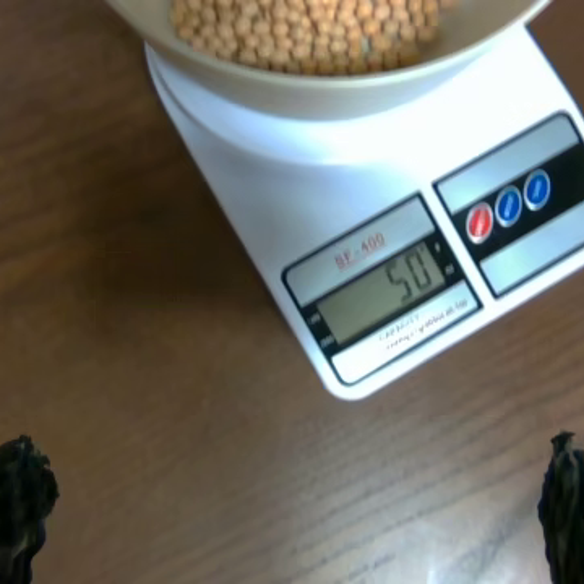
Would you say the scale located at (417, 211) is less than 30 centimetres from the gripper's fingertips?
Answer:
Yep.
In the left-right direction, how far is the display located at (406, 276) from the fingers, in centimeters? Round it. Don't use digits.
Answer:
Four centimetres right.
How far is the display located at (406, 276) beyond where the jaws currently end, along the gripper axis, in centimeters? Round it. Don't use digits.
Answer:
Thirteen centimetres.
